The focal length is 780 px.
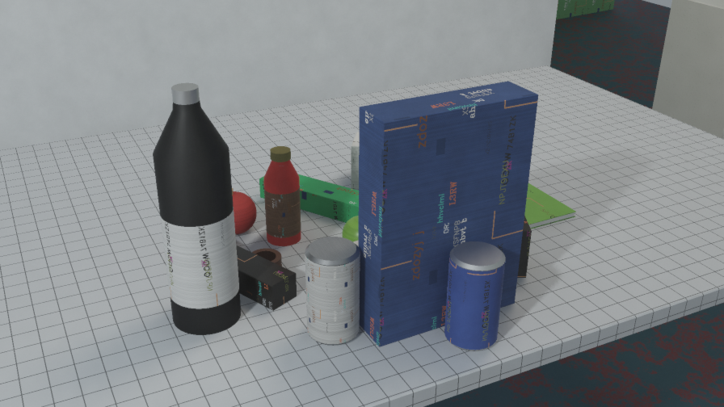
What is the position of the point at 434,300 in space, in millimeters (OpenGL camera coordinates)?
(90, -121, -976)

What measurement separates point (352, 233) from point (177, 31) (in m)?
0.685

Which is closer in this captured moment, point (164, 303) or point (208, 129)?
point (208, 129)

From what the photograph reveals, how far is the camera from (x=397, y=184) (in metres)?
0.874

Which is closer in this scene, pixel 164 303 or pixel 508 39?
pixel 164 303

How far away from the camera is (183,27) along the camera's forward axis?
1.572m

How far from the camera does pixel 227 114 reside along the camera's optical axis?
66.64 inches

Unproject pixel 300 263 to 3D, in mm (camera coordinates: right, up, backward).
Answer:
(-90, -88, -1141)

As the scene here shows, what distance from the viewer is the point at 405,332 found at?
3.199ft

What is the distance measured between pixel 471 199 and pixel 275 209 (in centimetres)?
34.2

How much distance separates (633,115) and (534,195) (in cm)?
52.4

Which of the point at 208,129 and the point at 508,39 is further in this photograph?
the point at 508,39

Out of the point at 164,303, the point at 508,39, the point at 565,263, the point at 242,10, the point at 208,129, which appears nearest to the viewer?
the point at 208,129

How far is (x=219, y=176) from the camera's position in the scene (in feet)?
2.970

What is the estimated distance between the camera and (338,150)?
4.989 feet

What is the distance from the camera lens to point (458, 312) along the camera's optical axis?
93.9cm

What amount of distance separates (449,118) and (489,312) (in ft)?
0.785

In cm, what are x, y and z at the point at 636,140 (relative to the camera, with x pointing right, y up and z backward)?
(55.4, 12.6, -157.8)

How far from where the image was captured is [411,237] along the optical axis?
0.916 m

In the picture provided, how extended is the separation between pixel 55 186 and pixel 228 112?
17.42 inches

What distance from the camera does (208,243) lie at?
0.929 meters

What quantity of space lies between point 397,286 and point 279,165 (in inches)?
11.87

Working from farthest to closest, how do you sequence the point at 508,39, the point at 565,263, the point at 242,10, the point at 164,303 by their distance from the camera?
the point at 508,39 → the point at 242,10 → the point at 565,263 → the point at 164,303
